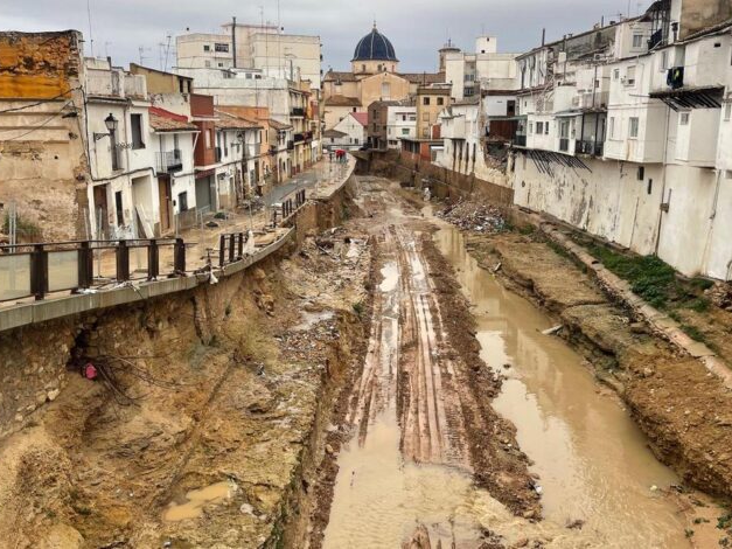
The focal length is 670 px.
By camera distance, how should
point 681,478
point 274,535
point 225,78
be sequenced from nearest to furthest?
point 274,535 → point 681,478 → point 225,78

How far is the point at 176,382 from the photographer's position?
15300mm

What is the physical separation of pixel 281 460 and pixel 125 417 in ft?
10.9

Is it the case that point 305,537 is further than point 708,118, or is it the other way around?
point 708,118

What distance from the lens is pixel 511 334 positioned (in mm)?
27498

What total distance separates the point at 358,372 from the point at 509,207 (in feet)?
98.1

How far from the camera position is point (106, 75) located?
897 inches

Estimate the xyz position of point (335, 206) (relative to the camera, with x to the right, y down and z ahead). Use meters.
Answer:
(-2.15, -4.88, 48.03)

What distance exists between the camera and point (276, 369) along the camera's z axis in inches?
751

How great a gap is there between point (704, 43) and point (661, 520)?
16676 millimetres

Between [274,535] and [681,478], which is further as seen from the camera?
[681,478]

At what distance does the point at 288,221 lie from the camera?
1234 inches

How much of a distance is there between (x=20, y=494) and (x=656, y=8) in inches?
1189

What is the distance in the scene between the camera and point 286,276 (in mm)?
28294

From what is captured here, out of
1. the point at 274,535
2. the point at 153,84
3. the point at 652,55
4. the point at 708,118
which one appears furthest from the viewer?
the point at 153,84

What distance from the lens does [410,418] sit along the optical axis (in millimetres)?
19071

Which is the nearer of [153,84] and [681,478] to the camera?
[681,478]

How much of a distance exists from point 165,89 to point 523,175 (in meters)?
25.3

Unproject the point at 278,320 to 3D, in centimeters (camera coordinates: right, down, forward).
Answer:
(-298, 157, 2302)

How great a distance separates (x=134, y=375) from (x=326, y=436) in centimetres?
564

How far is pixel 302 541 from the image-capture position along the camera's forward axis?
533 inches

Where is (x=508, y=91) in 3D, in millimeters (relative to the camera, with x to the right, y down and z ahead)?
(11659, -14949, 54297)

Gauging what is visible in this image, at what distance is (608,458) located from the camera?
57.0 ft
